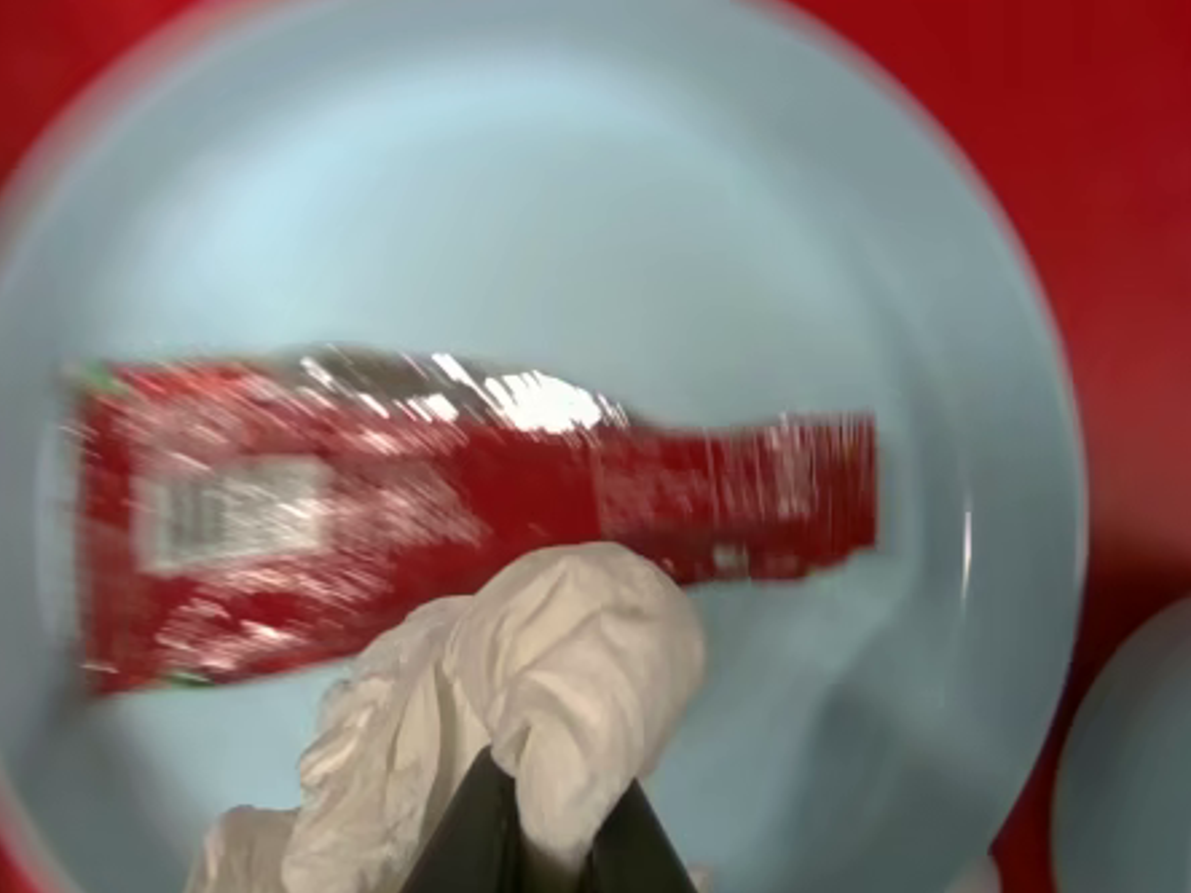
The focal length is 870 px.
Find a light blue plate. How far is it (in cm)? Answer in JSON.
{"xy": [776, 266], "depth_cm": 15.3}
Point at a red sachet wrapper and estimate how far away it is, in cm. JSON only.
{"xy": [451, 508], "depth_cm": 14.9}
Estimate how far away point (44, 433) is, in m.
0.141
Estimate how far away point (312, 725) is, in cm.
14.4
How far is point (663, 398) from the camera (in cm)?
15.3
